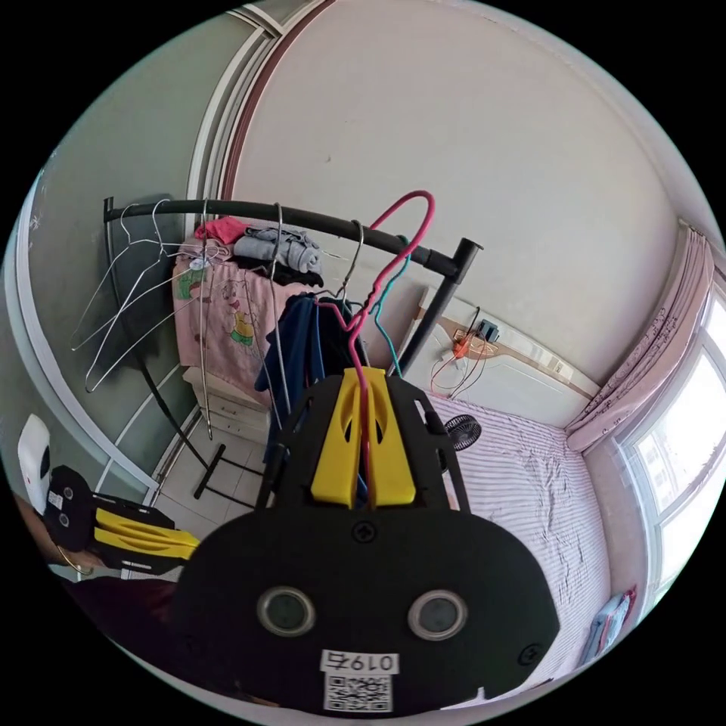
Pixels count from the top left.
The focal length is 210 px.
Can you tell me which is farther away, point (507,289) or point (258,425)? Answer in a sentence.
Answer: Between point (258,425) and point (507,289), the one that lies farther from the camera is point (258,425).
farther from camera: point (510,303) than point (224,229)? True or false?
Answer: True
Tell me how far into the scene point (551,430) sits, measured from the camera. Round it. Answer in a sentence.
Answer: From the lens, point (551,430) is about 160 cm away.
Please report the distance between the lens and point (255,262). Round it. Answer in a sentence.
Answer: Point (255,262) appears at a camera distance of 71 cm.
